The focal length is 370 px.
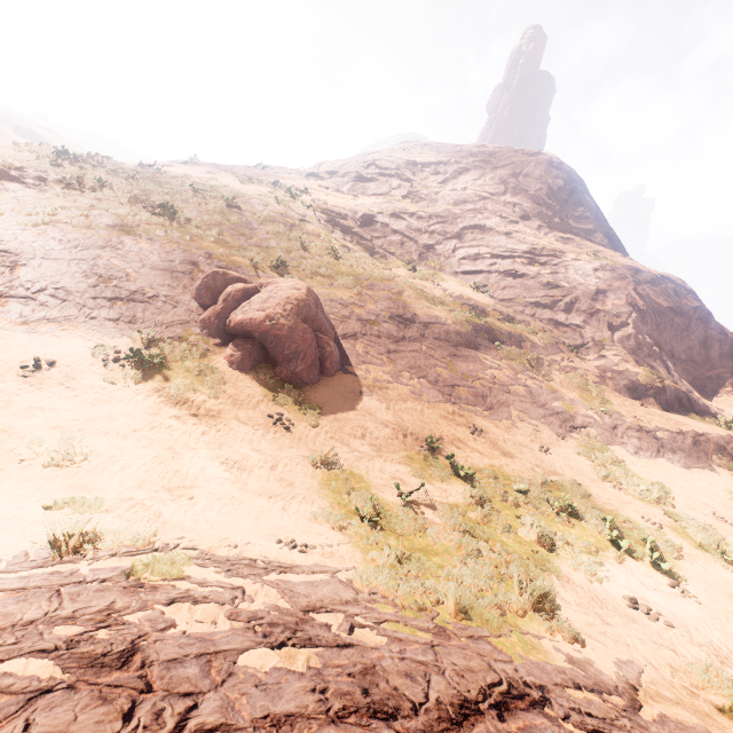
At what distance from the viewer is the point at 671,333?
25.8 m

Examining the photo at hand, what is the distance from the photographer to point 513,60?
78.9m

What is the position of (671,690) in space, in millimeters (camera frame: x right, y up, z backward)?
(3855, -4086, -4629)

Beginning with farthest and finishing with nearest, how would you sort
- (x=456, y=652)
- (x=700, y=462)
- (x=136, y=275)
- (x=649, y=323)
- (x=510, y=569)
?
(x=649, y=323) > (x=700, y=462) > (x=136, y=275) > (x=510, y=569) > (x=456, y=652)

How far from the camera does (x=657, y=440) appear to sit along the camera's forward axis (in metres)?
15.8

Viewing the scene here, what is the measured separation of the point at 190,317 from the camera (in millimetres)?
12422

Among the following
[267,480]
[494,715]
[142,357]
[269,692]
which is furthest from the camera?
[142,357]

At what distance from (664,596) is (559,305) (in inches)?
750

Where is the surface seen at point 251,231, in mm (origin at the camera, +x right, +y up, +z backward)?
(-5840, 6827, -18594)

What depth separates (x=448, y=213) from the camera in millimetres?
31156

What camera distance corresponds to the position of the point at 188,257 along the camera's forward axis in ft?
47.4

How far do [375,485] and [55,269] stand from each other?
12.3 metres

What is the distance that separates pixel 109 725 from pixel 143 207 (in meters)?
19.0

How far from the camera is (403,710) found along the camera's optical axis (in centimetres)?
241

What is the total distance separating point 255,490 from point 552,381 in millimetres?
15003

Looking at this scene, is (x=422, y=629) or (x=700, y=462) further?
(x=700, y=462)

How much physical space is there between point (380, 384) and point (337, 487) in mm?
5679

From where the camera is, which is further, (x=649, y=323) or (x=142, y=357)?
(x=649, y=323)

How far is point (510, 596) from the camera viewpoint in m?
5.41

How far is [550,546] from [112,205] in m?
19.9

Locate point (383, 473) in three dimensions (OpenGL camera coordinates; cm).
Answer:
(42, -269, -921)

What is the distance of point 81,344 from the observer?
10328 millimetres

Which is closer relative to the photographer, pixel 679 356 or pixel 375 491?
pixel 375 491
